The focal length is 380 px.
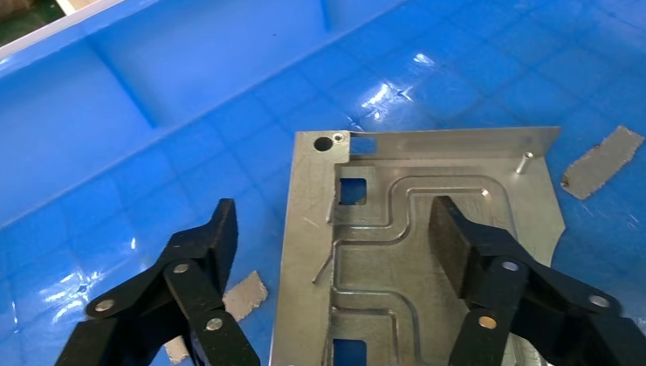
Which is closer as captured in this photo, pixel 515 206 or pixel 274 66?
pixel 515 206

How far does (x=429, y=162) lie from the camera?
205 mm

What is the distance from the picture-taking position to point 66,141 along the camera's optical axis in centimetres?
21.8

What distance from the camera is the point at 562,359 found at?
106 mm

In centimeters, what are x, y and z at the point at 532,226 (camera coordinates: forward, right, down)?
(18.2, 9.9, 2.1)

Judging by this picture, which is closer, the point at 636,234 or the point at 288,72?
the point at 636,234

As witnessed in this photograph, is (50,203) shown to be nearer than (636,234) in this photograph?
No

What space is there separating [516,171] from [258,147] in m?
0.144

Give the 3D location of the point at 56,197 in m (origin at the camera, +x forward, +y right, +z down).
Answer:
(0.236, -0.172, 0.010)

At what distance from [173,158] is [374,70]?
5.68 inches

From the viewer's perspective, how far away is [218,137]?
0.244 meters

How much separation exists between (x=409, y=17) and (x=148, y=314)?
26.7 centimetres

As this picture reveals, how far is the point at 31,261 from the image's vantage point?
0.211 m

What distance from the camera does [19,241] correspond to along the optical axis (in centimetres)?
22.1

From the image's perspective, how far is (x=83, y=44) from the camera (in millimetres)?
190

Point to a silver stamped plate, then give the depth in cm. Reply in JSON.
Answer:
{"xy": [398, 265], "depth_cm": 17.5}

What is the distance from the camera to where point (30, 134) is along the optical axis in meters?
0.204

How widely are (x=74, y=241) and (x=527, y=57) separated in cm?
30.0
